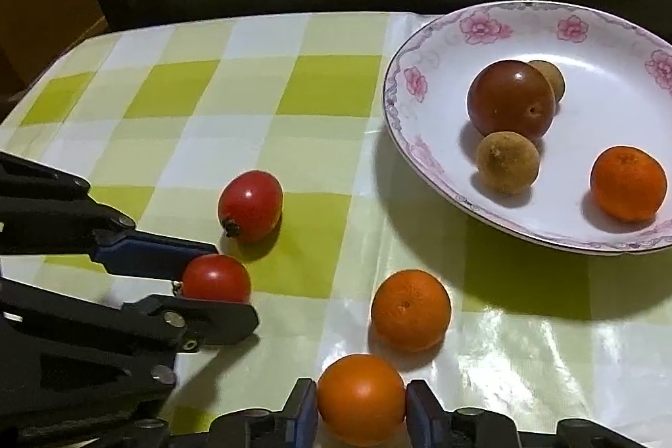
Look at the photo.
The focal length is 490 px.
Q: How far into the scene is the flowered plate at [632, 90], counting from the camera? (Unit: cm) A rough figure will do.
A: 24 centimetres
Q: Can I get the width of the dark red round fruit at [252, 200]? (Unit: cm) A rough figure will do.
A: 3 centimetres
Q: How far away from the viewer does the dark red round fruit at [252, 200] sit? (Unit: cm) A rough figure will do.
A: 21 centimetres
Q: Not the length, the width: how wide is the orange fruit at [409, 304]? (Unit: cm) A rough figure will do.
A: 3 centimetres
